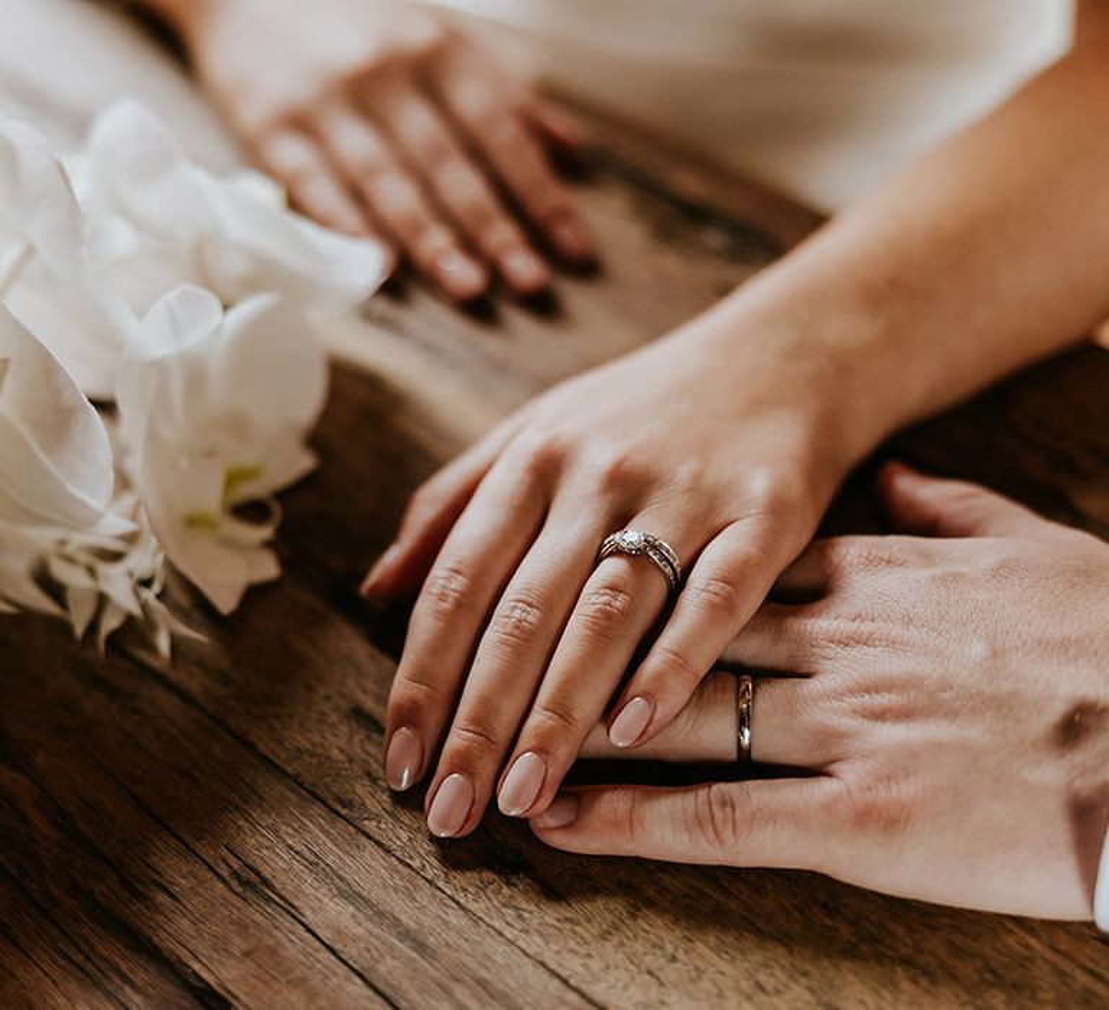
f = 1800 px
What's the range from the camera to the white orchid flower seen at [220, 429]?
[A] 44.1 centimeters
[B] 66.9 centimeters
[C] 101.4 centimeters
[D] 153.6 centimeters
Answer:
[A]
